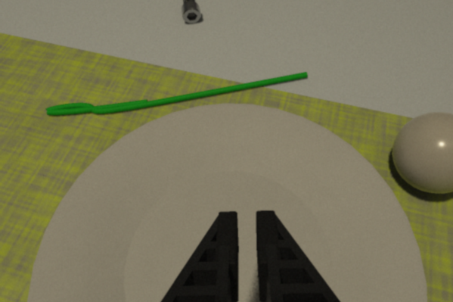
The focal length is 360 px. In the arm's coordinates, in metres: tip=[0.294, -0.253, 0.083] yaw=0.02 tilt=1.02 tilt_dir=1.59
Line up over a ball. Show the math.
Ball: at (438, 152)
Going straight down, the gripper lands at: (246, 282)
Gap right in the image ≈ 0.122 m
Gap up in the image ≈ 0.067 m
Image right, in the arm's axes = (cos(yaw), sin(yaw)) = (cos(0.02), sin(0.02)) = (1.000, 0.020)
Image up, in the arm's axes = (-sin(yaw), cos(yaw)) = (-0.020, 1.000)
Move = gap right * image right + gap up * image up = 0.122 * (1.000, 0.020) + 0.067 * (-0.020, 1.000) = (0.121, 0.069) m
Goal = tip + move = (0.294, -0.253) + (0.121, 0.069) = (0.415, -0.184) m
Length of the move = sqrt(0.121^2 + 0.069^2) = 0.139 m
Lined up before moving (within 0.02 m)? 0.139 >= 0.02, so no
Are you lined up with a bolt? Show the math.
Bolt: at (189, 8)
Going straight down, the gripper lands at: (246, 282)
Gap right in the image ≈ -0.049 m
Gap up in the image ≈ 0.252 m
Image right, in the arm's axes = (cos(yaw), sin(yaw)) = (cos(0.02), sin(0.02)) = (1.000, 0.020)
Image up, in the arm's axes = (-sin(yaw), cos(yaw)) = (-0.020, 1.000)
Move = gap right * image right + gap up * image up = -0.049 * (1.000, 0.020) + 0.252 * (-0.020, 1.000) = (-0.054, 0.251) m
Goal = tip + move = (0.294, -0.253) + (-0.054, 0.251) = (0.240, -0.002) m
Length of the move = sqrt((-0.054)^2 + 0.251^2) = 0.257 m
Lined up (within 0.02 m)? 0.257 >= 0.02, so no
